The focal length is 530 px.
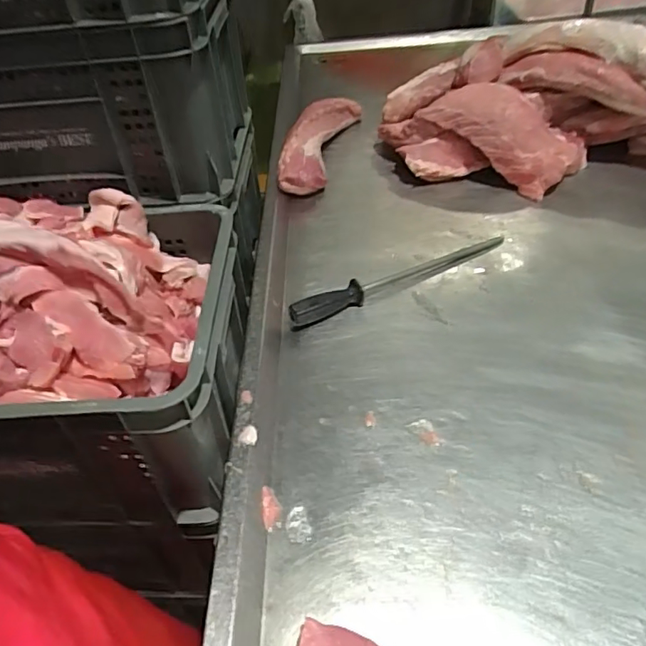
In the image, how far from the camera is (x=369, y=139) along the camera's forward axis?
132.0 cm

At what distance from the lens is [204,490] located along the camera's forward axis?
26.12 inches

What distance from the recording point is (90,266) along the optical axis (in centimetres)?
59.0

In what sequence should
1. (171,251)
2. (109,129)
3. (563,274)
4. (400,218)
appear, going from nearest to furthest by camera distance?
1. (109,129)
2. (171,251)
3. (563,274)
4. (400,218)

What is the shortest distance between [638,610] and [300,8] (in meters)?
2.244

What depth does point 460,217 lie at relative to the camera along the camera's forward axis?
102.1 centimetres

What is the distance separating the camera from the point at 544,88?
1.097m

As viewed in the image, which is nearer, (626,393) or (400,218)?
(626,393)

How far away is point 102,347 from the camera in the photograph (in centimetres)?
60.1

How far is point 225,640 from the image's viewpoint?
0.507m

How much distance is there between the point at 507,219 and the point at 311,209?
0.370 meters

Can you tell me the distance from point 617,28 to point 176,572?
4.158ft

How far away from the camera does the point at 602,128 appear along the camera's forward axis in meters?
1.146

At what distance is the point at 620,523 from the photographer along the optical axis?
599 mm

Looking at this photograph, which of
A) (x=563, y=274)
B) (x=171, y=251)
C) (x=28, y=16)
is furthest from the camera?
(x=563, y=274)

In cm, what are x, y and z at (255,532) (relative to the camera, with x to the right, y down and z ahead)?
(-7.3, 22.3, 58.3)

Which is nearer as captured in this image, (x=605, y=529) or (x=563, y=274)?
(x=605, y=529)

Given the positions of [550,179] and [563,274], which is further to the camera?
[550,179]

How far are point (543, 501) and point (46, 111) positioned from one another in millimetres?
769

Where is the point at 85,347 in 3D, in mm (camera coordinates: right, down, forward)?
(-267, 28, 588)

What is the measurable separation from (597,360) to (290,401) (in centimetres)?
42.3

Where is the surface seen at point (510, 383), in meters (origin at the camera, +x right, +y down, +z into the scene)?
(0.248, 0.079, 0.734)

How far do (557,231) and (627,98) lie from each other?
12.33 inches
